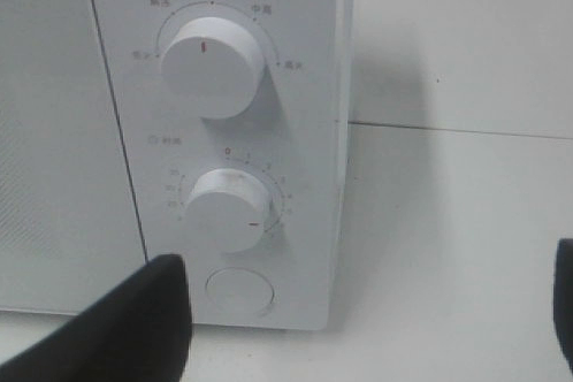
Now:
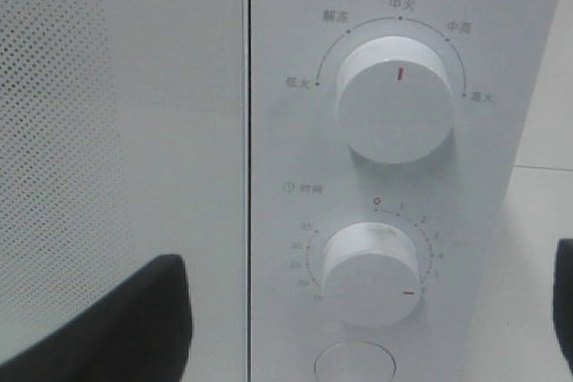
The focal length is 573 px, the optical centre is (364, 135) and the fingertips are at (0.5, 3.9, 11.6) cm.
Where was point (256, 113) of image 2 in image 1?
[114, 81]
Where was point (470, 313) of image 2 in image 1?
[325, 245]
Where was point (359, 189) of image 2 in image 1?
[211, 141]
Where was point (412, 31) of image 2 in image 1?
[223, 13]
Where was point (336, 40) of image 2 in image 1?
[165, 21]
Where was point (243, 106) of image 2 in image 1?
[103, 75]
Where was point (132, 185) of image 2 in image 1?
[31, 140]
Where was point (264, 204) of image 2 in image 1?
[136, 153]
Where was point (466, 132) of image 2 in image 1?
[287, 94]
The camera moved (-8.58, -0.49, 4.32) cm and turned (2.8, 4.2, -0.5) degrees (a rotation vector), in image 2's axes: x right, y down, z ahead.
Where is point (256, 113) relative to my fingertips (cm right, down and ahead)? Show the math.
Same point in image 1: (114, 81)
Lens distortion: small
Corrected for the turn = (114, 81) rotated by (-2.8, -4.2, 0.5) degrees = (64, 105)
Disparity in x = 64 - 256 = -192 px
Pixels from centre = 64 - 364 = -300 px
Depth = (focal length · move right - pixels from centre · move ahead) / disparity = (573 · (-8.58) - (-300) · 4.32) / (-192) = (-4916.34 - (-1296)) / (-192) = -3620.34 / (-192) = 18.9 cm
Right of the camera = (x - centre x) · depth / focal length = (256 - 364) · 18.9 / 573 = -3.6 cm
Down from the camera = (y - centre y) · depth / focal length = (113 - 135) · 18.9 / 573 = -0.7 cm
From the fingertips = (right, down, depth) - fingertips = (-3.6, -0.7, 18.9) - (0.5, 3.9, 11.6) = (-4.1, -4.6, 7.3) cm
Between the fingers? no
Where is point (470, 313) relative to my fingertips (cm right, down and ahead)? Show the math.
Same point in image 1: (325, 245)
Lens distortion: small
Corrected for the turn = (325, 245) rotated by (-2.8, -4.2, 0.5) degrees = (281, 275)
Disparity in x = 281 - 470 = -189 px
Pixels from centre = 281 - 364 = -83 px
Depth = (focal length · move right - pixels from centre · move ahead) / disparity = (573 · (-8.58) - (-83) · 4.32) / (-189) = (-4916.34 - (-358.56)) / (-189) = -4557.78 / (-189) = 24.1 cm
Right of the camera = (x - centre x) · depth / focal length = (470 - 364) · 24.1 / 573 = 4.5 cm
Down from the camera = (y - centre y) · depth / focal length = (313 - 135) · 24.1 / 573 = 7.5 cm
From the fingertips = (right, down, depth) - fingertips = (4.5, 7.5, 24.1) - (0.5, 3.9, 11.6) = (4.0, 3.6, 12.5) cm
Between the fingers? no
